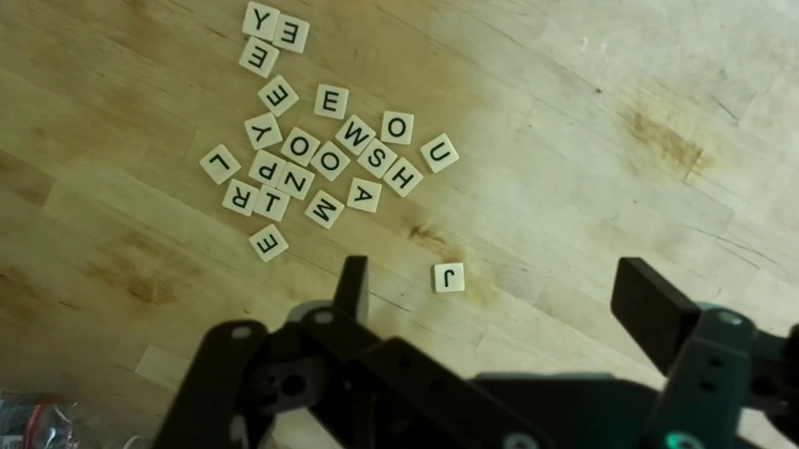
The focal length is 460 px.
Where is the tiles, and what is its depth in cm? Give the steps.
Location: (331, 161)
Edges: (318, 150), (341, 171)
Apparent size = √((341 − 318)² + (171 − 150)²) = 31 px
Actual size ≈ 1.9 cm
Distance = focal length × actual size / apparent size = 460 × 1.9 / 31 = 28.2 cm
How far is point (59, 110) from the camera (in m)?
0.28
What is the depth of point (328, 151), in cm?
28.4
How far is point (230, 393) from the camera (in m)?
0.09
